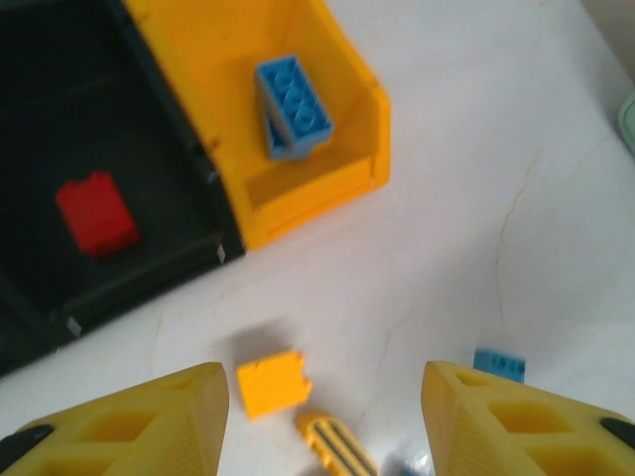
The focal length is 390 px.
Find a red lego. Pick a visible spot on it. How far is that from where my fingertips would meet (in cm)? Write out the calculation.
Where the fingertips would meet: at (324, 382), depth ≈ 9.4 cm
Red lego: at (97, 218), depth ≈ 23.3 cm
Forward = object depth − fingertip depth = 23.3 − 9.4 = 13.9 cm
Right of the fingertips ≈ -13.4 cm
Down from the fingertips ≈ -4.6 cm
Straight-line distance = √(forward² + right² + down²) = √(13.9² + (-13.4)² + (-4.6)²) = 19.8 cm
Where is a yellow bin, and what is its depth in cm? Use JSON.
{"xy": [208, 45], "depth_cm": 30.3}
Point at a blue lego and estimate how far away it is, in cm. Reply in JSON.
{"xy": [506, 366], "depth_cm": 29.2}
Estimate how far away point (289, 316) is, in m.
0.282
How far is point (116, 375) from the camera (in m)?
0.245
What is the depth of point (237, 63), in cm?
31.8
